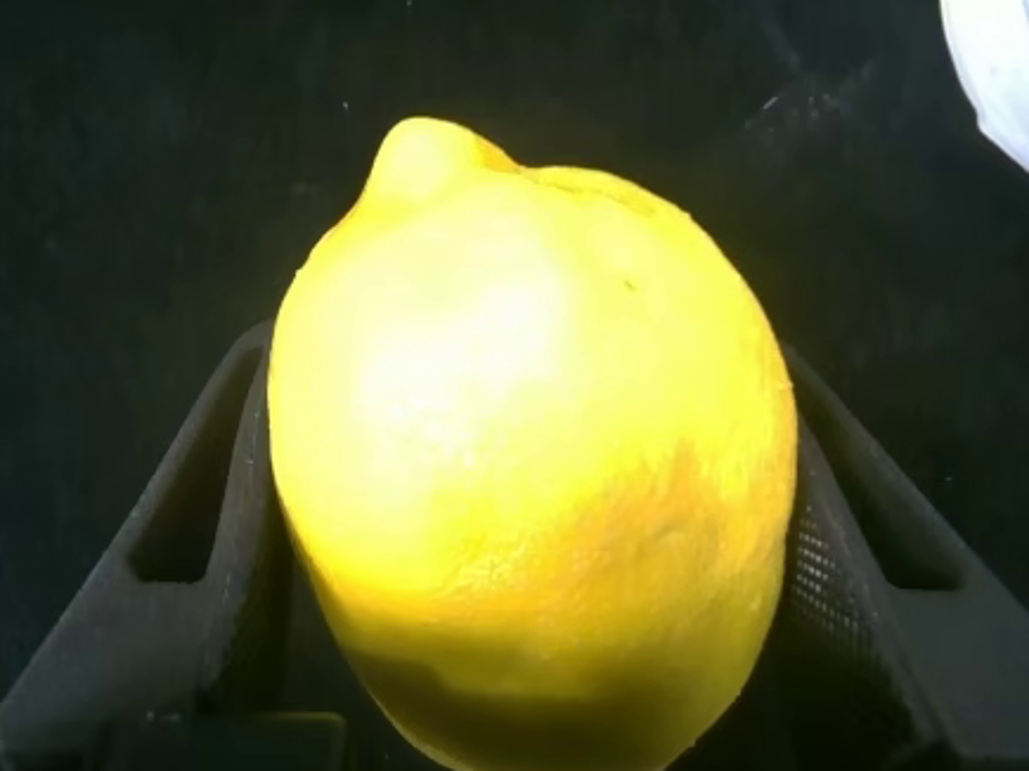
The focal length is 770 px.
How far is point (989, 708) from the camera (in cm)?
7.4
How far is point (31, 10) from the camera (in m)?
0.128
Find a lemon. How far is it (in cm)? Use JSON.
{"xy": [533, 391], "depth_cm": 7.6}
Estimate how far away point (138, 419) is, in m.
0.135
